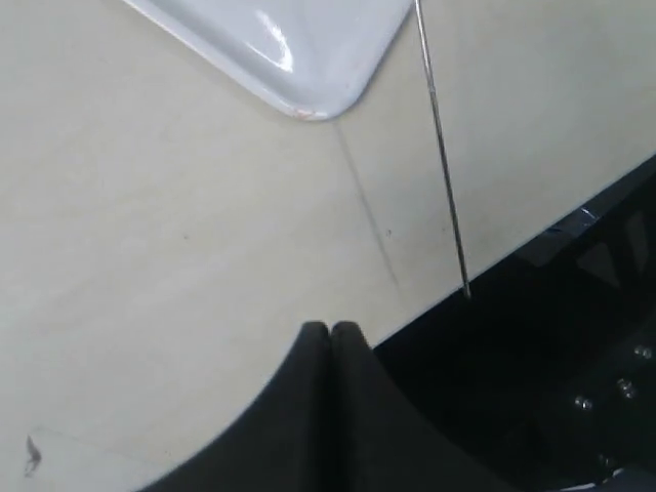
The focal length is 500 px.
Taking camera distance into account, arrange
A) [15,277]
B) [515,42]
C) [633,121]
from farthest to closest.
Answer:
[633,121] → [515,42] → [15,277]

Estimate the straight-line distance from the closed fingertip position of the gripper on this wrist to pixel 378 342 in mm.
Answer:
150

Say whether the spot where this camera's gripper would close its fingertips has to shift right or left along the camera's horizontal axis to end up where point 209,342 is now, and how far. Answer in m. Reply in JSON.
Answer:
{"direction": "left", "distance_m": 0.056}

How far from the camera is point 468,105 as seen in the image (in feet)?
0.898

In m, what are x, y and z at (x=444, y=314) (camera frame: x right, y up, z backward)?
(0.065, -0.050, -0.279)

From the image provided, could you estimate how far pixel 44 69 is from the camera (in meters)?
0.207

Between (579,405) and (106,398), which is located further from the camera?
(579,405)

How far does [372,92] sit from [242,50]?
0.067 metres

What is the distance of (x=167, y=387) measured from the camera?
0.749ft

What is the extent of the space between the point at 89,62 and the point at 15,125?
39mm

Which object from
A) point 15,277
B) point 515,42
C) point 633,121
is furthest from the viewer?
point 633,121

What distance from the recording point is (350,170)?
9.94 inches

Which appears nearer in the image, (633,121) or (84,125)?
(84,125)

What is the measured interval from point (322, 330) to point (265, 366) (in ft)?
0.473

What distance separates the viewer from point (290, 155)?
0.242 metres

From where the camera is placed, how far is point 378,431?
7.3cm

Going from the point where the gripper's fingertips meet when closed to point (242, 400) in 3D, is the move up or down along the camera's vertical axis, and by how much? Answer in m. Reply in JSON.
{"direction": "down", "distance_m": 0.052}

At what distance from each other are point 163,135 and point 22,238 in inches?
2.77

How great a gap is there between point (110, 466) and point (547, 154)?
27.4 cm

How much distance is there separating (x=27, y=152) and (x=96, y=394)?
0.105 m

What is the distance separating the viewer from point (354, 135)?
9.93 inches

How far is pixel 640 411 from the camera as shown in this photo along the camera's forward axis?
29.7 cm

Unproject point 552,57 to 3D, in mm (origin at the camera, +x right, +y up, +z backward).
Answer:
(129, 94, -290)

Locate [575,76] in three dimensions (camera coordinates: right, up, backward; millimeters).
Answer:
(144, 85, -295)

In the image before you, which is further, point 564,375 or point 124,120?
point 564,375

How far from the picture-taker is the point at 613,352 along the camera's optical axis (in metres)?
0.302

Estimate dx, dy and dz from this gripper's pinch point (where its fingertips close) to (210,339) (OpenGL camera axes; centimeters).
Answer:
(-5.5, -2.2, -11.4)
